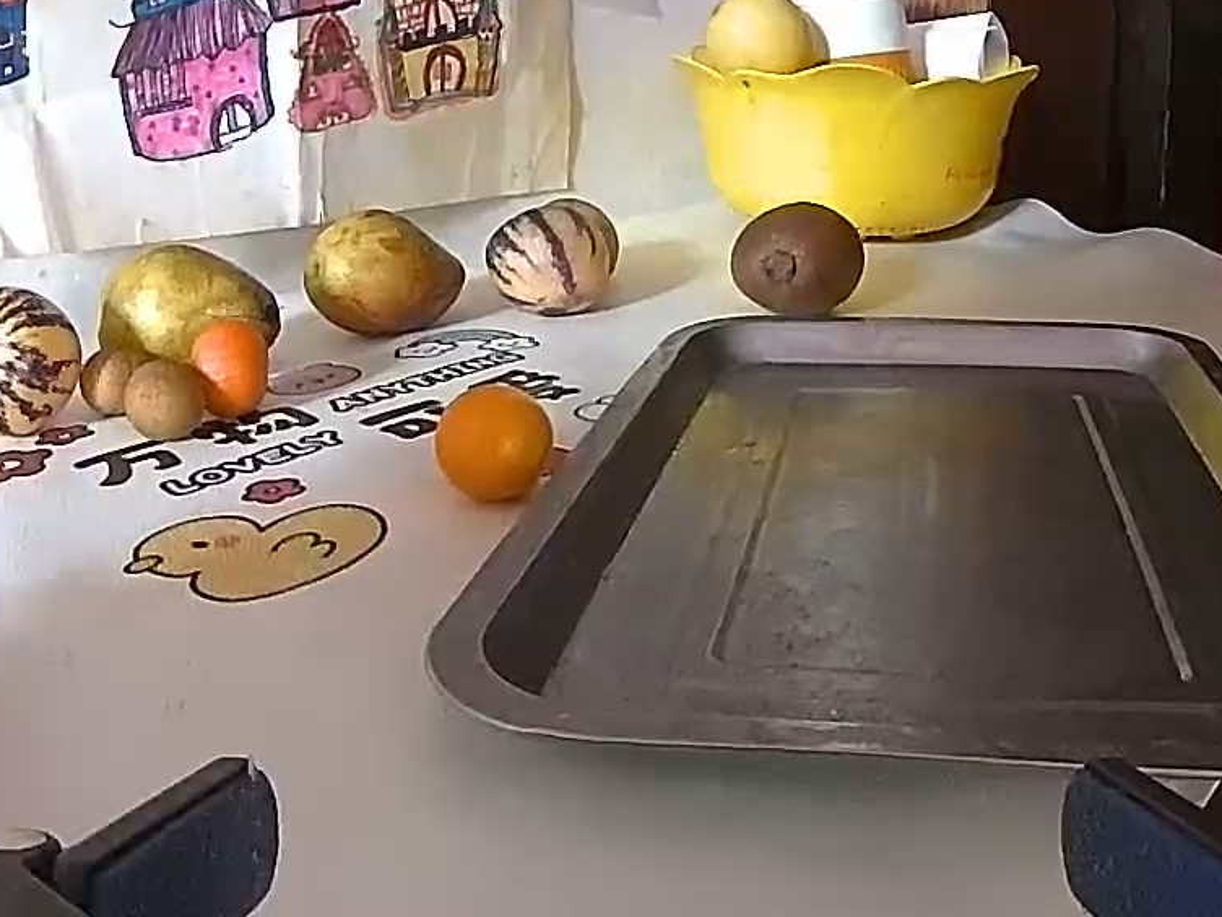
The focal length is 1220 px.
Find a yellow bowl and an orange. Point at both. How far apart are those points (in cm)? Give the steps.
Yellow bowl: pixel (902, 160), depth ≈ 61.6 cm
Orange: pixel (496, 438), depth ≈ 33.1 cm
Gap across the image ≈ 23.1 cm
Depth gap = 61.6 − 33.1 = 28.5 cm
Total distance = √(gap across the image² + depth gap²) = √(23.1² + 28.5²) = 36.7 cm
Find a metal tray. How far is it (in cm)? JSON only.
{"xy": [858, 534], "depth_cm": 31.7}
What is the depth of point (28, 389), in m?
0.37
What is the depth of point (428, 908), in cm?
18.9
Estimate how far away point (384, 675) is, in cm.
25.6
